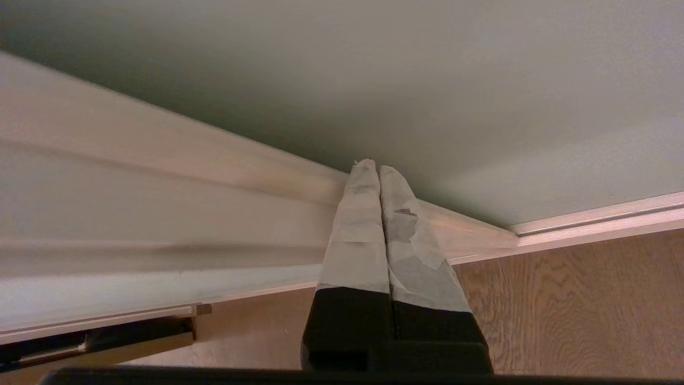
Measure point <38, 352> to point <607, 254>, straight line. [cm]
131.0 cm
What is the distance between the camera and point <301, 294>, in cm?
93.9 cm
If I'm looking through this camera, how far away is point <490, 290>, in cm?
70.3 cm
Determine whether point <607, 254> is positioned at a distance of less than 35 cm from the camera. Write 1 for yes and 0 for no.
0
